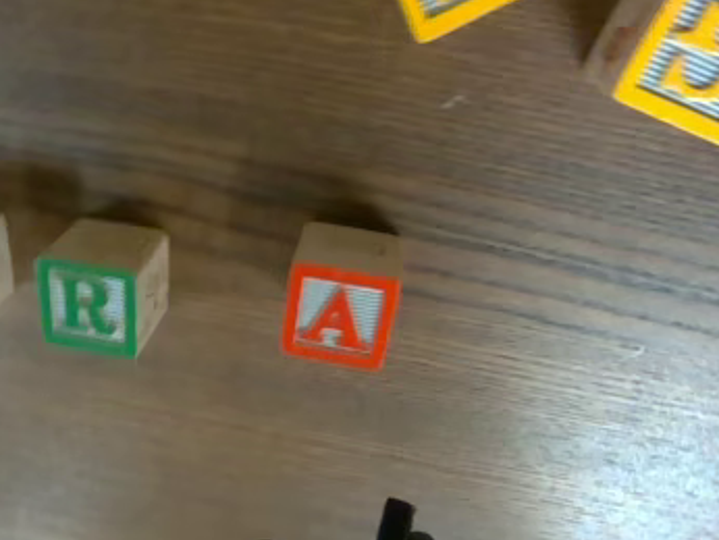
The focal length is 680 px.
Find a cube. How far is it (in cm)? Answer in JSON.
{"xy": [102, 271], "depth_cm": 19.2}
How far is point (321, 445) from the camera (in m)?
0.253
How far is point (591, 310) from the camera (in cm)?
21.1
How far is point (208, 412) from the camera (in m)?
0.253
